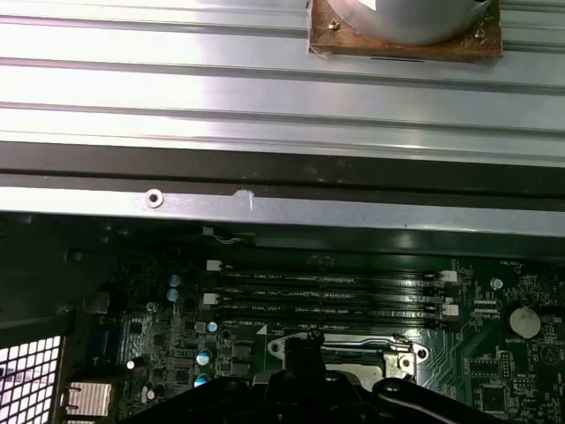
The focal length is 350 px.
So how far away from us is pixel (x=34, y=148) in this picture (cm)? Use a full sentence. Measured from the camera, pixel (x=34, y=148) is 9.2 centimeters away.
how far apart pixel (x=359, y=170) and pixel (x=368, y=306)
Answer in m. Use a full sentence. The actual distance between pixel (x=359, y=170) and pixel (x=368, y=306) is close to 0.161 meters.
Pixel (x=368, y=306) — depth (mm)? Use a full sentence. From the lens, pixel (x=368, y=306) is about 231 millimeters away.
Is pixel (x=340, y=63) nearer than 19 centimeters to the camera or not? No.
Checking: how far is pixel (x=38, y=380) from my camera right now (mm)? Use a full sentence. Measured from the camera, pixel (x=38, y=380) is 173 millimeters away.
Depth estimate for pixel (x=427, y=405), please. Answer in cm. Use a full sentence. Pixel (x=427, y=405) appears at a camera distance of 9.9 centimeters.
